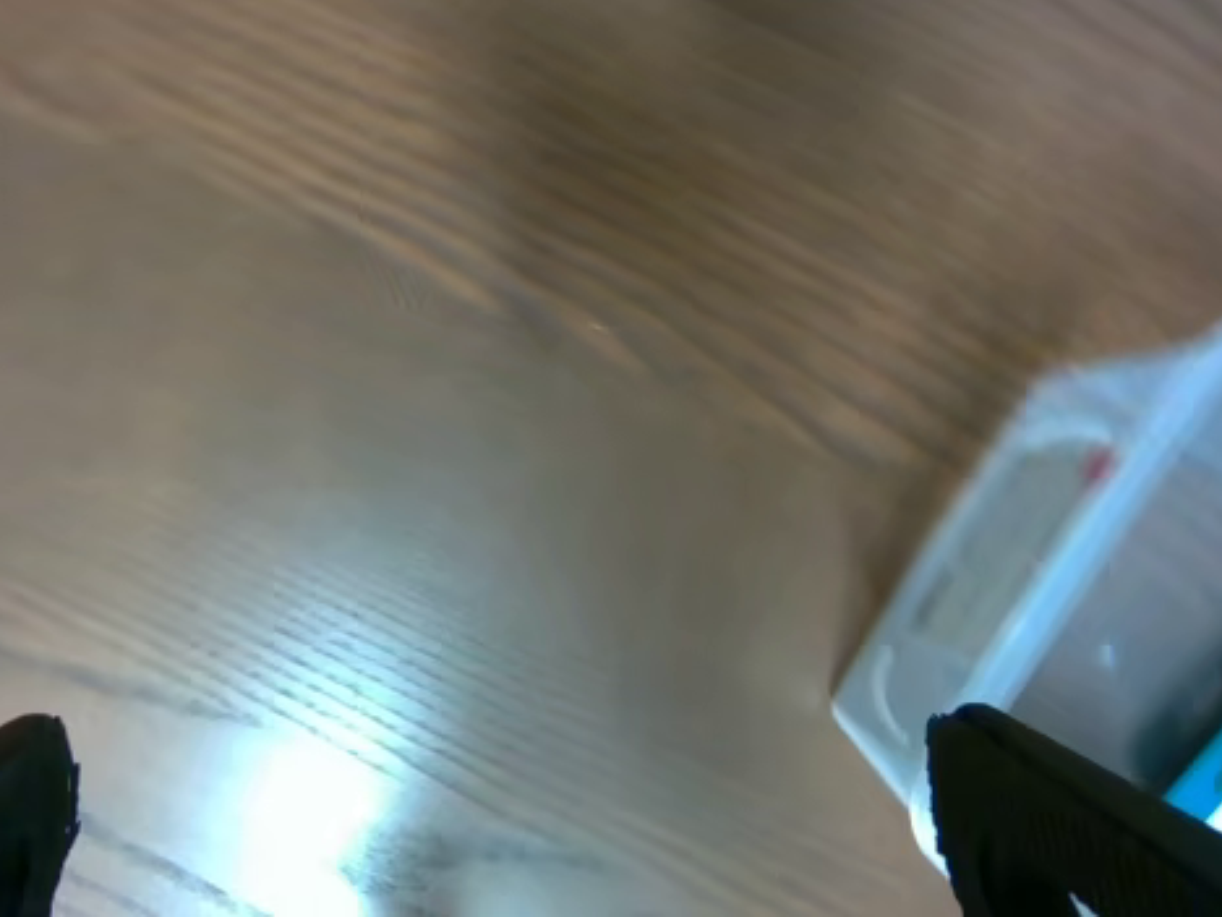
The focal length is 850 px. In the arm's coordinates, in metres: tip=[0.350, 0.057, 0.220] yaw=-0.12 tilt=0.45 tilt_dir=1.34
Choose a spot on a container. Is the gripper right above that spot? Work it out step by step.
Container: pixel (1137, 568)
Spot straight below the gripper: (494, 531)
Error right in the picture ≈ 0.258 m
Error up in the picture ≈ -0.013 m
Picture right, in the arm's axes = (cos(yaw), sin(yaw)) = (cos(-0.12), sin(-0.12)) = (0.993, -0.120)
Picture up, in the arm's axes = (-sin(yaw), cos(yaw)) = (0.120, 0.993)
Move = error right × picture right + error up × picture up = 0.258 × (0.993, -0.120) + (-0.013) × (0.120, 0.993) = (0.255, -0.044) m
New position = tip + move = (0.350, 0.057) + (0.255, -0.044) = (0.605, 0.013) m
Length of the move = √(0.255² + (-0.044)²) = 0.259 m
Lined up (within 0.02 m)? 0.259 ≥ 0.02, so no
